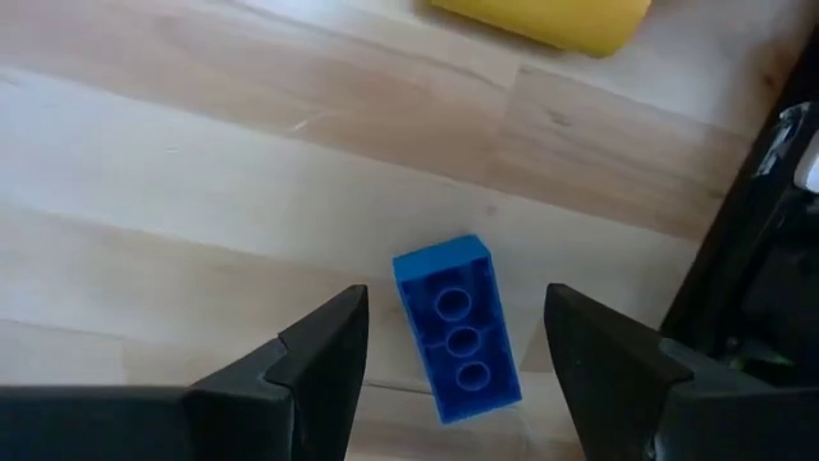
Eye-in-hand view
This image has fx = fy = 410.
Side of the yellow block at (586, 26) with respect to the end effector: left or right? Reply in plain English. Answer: right
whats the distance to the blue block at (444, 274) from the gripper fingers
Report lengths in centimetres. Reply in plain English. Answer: Something like 2.8 centimetres.
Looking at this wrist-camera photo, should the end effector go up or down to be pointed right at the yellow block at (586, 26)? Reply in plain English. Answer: Up, in the camera frame.
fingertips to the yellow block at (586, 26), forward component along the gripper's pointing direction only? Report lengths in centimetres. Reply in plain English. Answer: 3.0 centimetres in the pointing direction.
